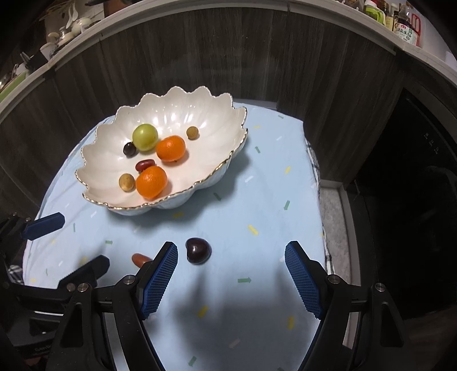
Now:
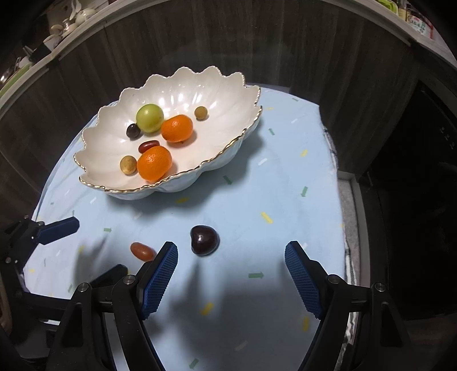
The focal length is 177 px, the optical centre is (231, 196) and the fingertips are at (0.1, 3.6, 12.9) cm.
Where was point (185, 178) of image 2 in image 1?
[180, 197]
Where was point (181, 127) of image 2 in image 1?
[175, 147]
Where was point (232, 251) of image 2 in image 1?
[223, 260]
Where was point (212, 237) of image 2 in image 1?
[205, 248]
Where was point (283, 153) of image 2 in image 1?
[268, 170]
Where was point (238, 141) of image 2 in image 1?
[227, 162]
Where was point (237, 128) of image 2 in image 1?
[225, 148]
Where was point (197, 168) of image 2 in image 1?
[190, 188]
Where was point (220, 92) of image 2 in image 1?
[210, 112]
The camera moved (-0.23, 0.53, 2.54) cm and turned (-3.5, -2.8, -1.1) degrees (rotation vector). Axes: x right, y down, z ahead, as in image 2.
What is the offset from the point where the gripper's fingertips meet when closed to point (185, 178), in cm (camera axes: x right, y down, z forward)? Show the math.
Match in image 1: (180, 197)
Lens distortion: small
Without the rotation = (180, 197) rotated by (3.5, 2.8, 1.1) degrees = (189, 185)
Parallax in y = 185 - 178 = 7 px, too small to triangulate
Depth by eye ~ 15.4 cm
Right of the camera = (x - centre x) * depth / focal length = (185 - 231) * 15.4 / 177 = -4.0 cm
Down from the camera = (y - centre y) * depth / focal length = (178 - 196) * 15.4 / 177 = -1.6 cm
From the fingertips = (right, down, depth) - fingertips = (-4.0, -1.6, 15.4) - (0.1, 3.6, 12.9) = (-4.1, -5.2, 2.5) cm
Between the fingers? no
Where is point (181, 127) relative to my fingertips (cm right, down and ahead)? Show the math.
Match in image 1: (175, 147)
Lens distortion: small
Without the rotation = (175, 147) rotated by (3.5, 2.8, 1.1) degrees = (184, 135)
Parallax in y = 135 - 127 = 8 px, too small to triangulate
Depth by eye ~ 22.1 cm
Right of the camera ~ -6.8 cm
Down from the camera ~ -9.5 cm
From the fingertips = (right, down, depth) - fingertips = (-6.8, -9.5, 22.1) - (0.1, 3.6, 12.9) = (-6.9, -13.1, 9.2) cm
Between the fingers? no
